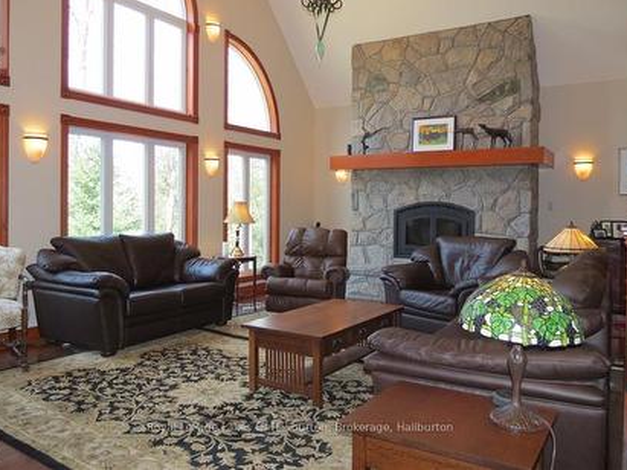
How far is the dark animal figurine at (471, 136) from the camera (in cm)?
699.4
